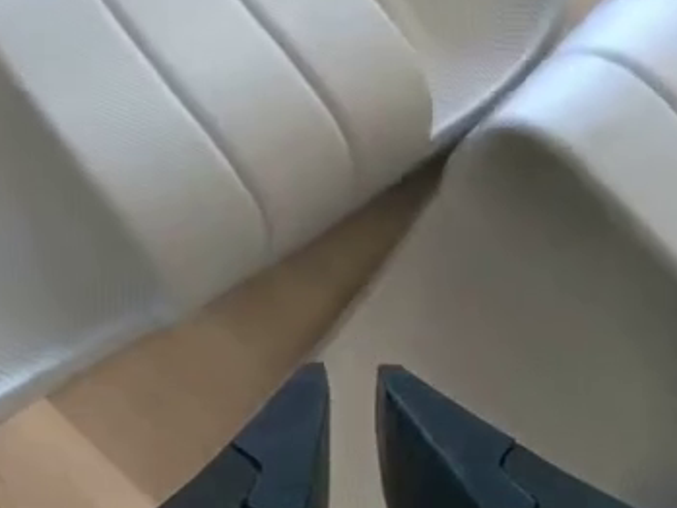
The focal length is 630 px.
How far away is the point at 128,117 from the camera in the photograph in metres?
0.140

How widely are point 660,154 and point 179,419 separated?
262 millimetres

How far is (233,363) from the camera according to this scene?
0.322 metres

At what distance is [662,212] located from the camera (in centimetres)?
12.4

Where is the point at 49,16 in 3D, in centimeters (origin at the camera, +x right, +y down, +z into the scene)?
(-6.4, -5.3, 13.9)

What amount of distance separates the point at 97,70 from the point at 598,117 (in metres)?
0.106

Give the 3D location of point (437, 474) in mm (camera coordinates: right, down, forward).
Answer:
(12, 26, 75)

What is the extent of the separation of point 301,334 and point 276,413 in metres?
0.243

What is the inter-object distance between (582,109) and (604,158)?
1.1 cm

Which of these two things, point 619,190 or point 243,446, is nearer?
point 243,446

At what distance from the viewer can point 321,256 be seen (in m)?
0.330

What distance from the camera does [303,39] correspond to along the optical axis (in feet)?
0.472

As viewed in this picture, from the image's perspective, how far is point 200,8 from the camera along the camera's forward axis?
5.63 inches

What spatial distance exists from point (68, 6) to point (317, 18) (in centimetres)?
5.5

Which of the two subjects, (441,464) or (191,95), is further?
(191,95)

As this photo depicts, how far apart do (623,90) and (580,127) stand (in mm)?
12

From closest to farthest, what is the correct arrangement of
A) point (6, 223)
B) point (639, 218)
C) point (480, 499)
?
1. point (480, 499)
2. point (639, 218)
3. point (6, 223)

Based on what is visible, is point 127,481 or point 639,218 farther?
point 127,481

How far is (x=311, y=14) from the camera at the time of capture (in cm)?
14.4

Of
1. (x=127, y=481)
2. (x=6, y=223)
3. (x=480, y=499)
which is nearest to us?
(x=480, y=499)

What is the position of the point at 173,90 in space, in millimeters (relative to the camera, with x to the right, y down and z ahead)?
(-37, -37, 142)

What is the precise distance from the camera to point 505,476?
0.222ft

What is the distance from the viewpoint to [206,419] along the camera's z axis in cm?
31.8
